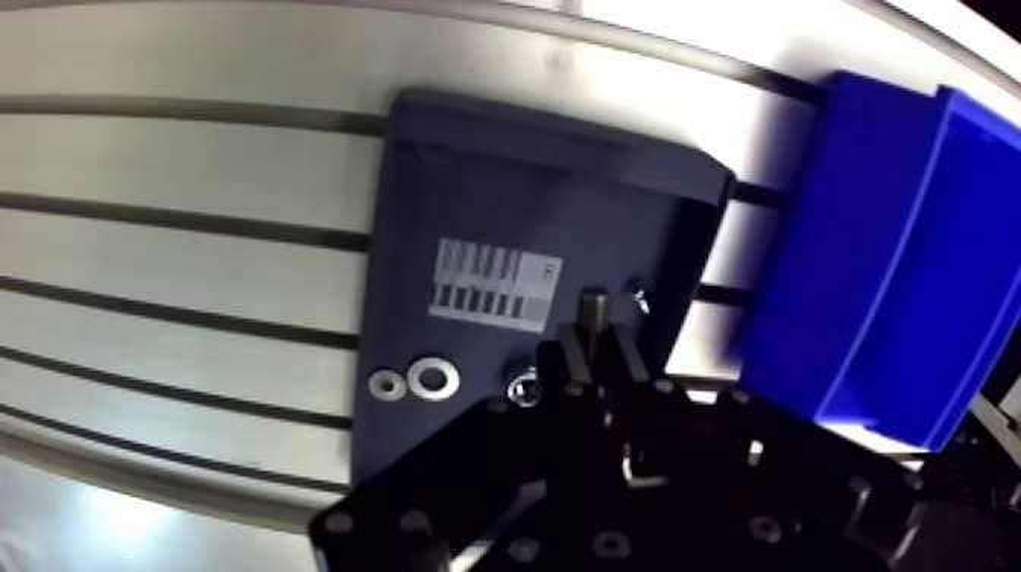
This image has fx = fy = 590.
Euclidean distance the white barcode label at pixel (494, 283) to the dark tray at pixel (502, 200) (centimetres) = 3.6
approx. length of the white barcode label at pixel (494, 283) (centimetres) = 5.1
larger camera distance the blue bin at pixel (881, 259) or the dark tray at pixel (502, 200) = dark tray
